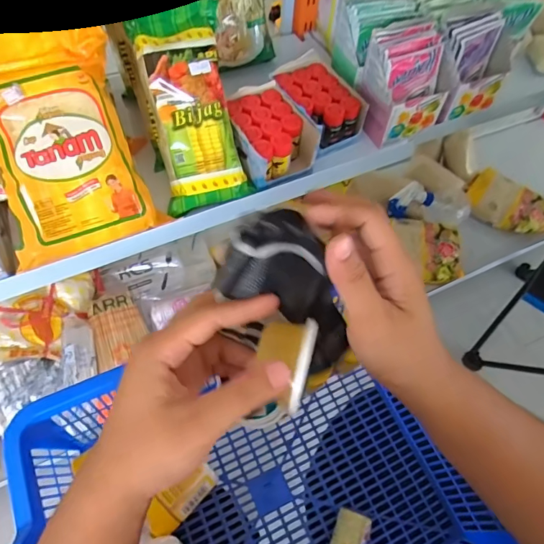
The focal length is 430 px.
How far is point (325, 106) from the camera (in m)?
0.513
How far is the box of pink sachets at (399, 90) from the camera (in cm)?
51.9
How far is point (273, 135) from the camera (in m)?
0.480
